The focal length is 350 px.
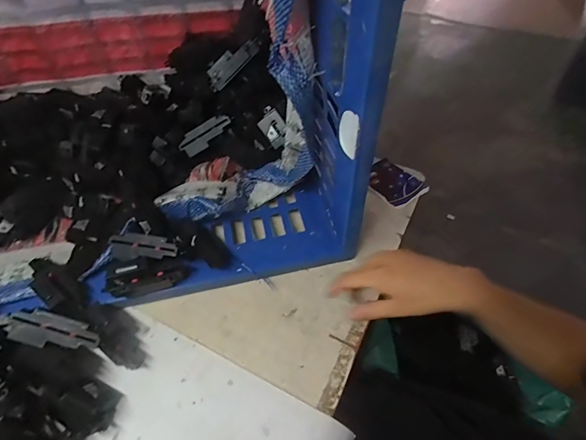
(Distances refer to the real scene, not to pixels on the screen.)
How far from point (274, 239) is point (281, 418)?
0.760ft

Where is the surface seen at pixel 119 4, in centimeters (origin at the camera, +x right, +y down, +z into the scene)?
(-28.1, -34.9, 57.9)

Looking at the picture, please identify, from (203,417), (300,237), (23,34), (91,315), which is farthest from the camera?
(23,34)

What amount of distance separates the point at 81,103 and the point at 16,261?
288 mm

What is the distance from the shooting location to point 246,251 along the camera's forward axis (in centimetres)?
50.1

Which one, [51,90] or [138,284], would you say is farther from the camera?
[51,90]

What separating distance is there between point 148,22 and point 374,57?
0.484 m

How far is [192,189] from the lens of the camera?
54.6 cm

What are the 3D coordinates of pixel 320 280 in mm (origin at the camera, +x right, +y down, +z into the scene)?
(39, 84, 490)

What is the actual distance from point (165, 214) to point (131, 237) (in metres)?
0.062

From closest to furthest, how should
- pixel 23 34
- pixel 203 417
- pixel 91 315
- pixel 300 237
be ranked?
pixel 203 417, pixel 91 315, pixel 300 237, pixel 23 34

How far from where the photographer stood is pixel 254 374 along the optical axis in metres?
0.415

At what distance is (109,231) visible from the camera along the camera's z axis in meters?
0.510

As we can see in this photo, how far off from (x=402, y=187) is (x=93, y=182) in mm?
492

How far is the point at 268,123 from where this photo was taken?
54.2cm

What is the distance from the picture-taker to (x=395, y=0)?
0.838ft

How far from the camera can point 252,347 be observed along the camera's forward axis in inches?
17.15

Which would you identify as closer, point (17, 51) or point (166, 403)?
point (166, 403)

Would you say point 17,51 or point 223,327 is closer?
point 223,327

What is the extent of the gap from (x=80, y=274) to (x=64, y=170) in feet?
0.570

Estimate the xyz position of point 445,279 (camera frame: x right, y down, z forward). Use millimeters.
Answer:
(147, 57, 336)

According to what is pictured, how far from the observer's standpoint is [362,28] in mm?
282

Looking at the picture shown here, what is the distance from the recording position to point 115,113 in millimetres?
611
